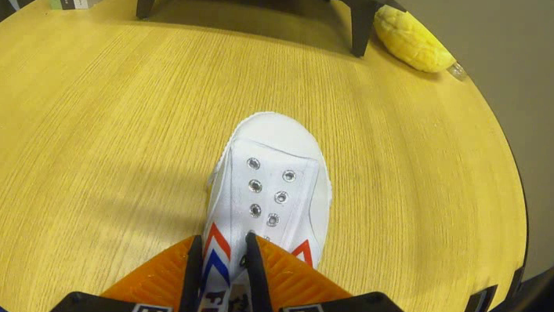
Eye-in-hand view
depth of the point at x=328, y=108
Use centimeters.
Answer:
24 cm.
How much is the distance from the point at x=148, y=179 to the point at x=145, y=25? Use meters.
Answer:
0.24 m.
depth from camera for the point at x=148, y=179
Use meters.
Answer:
0.17 m.
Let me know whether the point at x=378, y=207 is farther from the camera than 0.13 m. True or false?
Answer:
True.
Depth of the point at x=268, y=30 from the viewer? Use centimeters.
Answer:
29 cm.
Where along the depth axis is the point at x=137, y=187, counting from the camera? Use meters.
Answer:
0.16 m.
